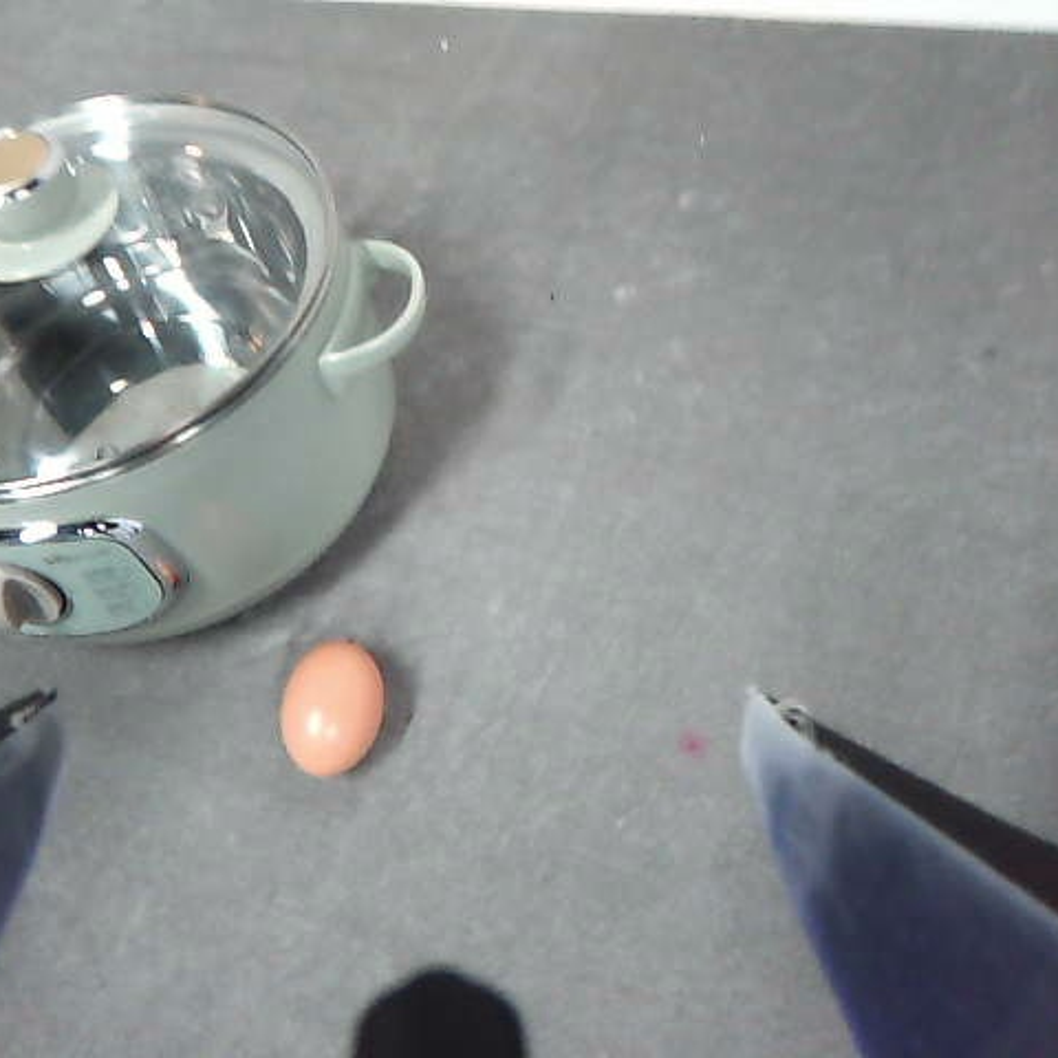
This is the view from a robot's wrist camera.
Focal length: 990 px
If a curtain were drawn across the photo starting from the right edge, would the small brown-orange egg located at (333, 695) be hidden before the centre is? No.
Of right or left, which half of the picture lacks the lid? Right.
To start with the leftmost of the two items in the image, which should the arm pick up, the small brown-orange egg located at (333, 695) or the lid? The lid.
